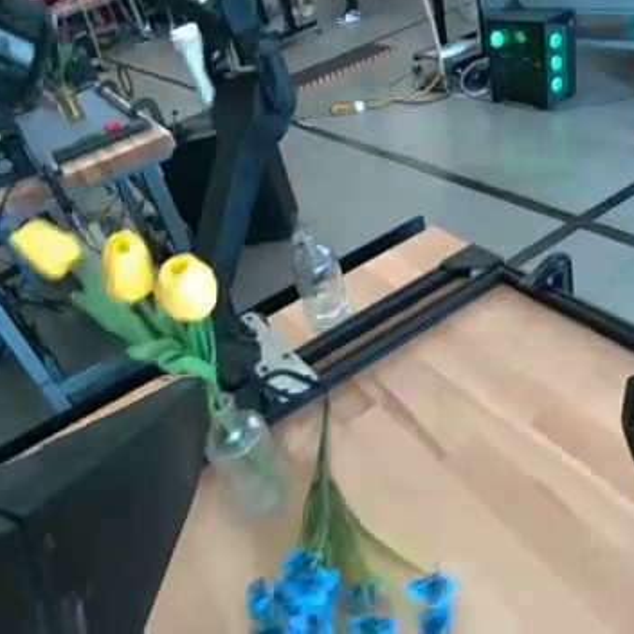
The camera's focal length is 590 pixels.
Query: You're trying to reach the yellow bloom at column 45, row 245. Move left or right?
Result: Left.
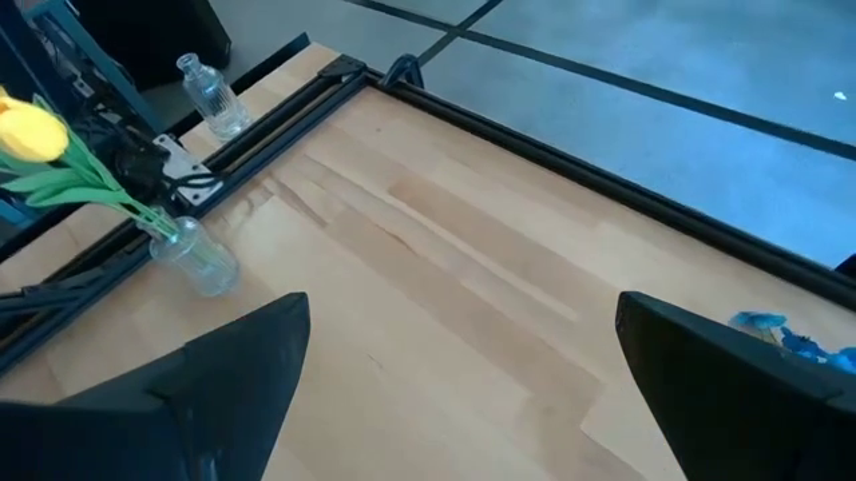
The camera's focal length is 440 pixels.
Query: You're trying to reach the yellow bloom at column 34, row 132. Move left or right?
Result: Left.
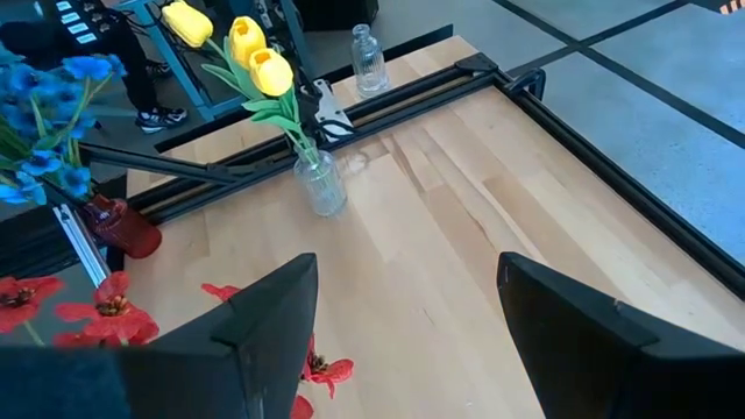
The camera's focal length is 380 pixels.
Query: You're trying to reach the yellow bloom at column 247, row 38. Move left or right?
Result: Left.
